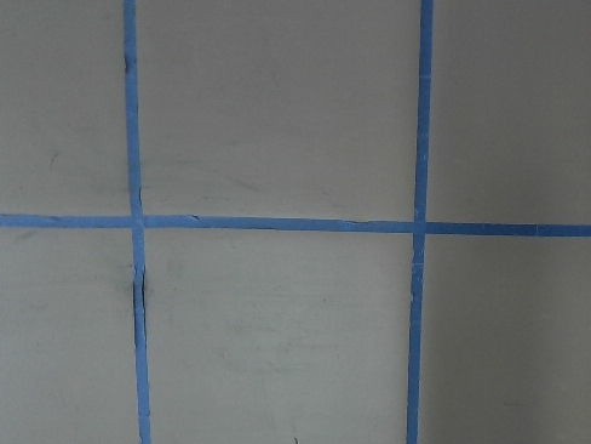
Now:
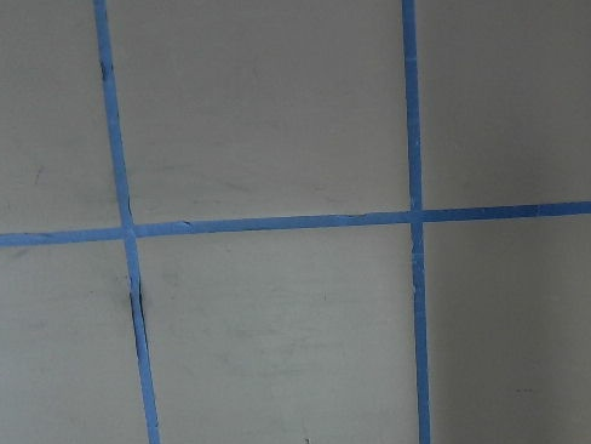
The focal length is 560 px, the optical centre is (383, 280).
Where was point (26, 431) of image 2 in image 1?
[16, 411]
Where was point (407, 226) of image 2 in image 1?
[409, 236]
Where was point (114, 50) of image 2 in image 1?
[139, 45]
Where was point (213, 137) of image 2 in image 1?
[228, 136]
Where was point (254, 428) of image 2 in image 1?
[245, 424]
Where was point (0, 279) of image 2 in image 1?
[6, 259]
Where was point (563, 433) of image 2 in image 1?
out of view
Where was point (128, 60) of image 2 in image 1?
[152, 56]
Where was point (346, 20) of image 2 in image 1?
[366, 35]
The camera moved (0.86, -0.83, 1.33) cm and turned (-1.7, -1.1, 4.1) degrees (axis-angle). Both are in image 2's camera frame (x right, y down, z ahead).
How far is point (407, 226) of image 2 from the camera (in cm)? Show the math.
Same point in image 1: (409, 236)
Lens distortion: small
Without the rotation = (409, 236) rotated by (1.7, 1.1, -4.1) degrees = (416, 217)
Disparity in x = 416 - 407 = 9 px, too small to triangulate
Estimated depth: about 45.8 cm
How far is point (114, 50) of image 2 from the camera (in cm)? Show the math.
Same point in image 1: (139, 45)
Lens distortion: small
Without the rotation = (139, 45) rotated by (1.7, 1.1, -4.1) degrees = (132, 45)
Disparity in x = 132 - 114 = 18 px
Pixels from centre = 132 - 383 = -251 px
Depth = (focal length * move right - pixels from centre * move ahead) / disparity = (560 * 0.86 - (-251) * 1.33) / 18 = (481.6 - (-333.83)) / 18 = 815.43 / 18 = 45.3 cm
